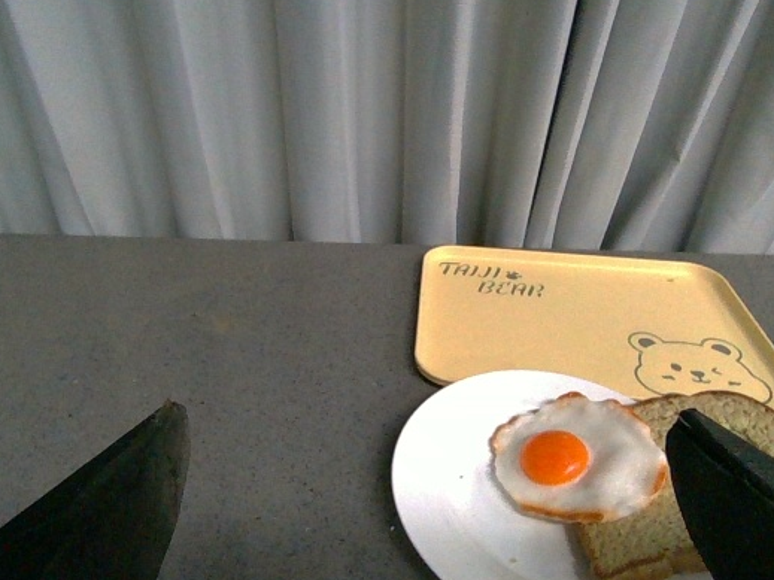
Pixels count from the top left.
<question>If the image were mistakenly rotated 180 degrees, which side of centre would the plate at <515, 565> land on, left or right?
1. right 2. left</question>
<answer>2</answer>
<question>If the plate at <515, 565> were dragged vertically to the bottom of the photo, would the bottom-left quarter contain it?
1. no 2. yes</question>
<answer>1</answer>
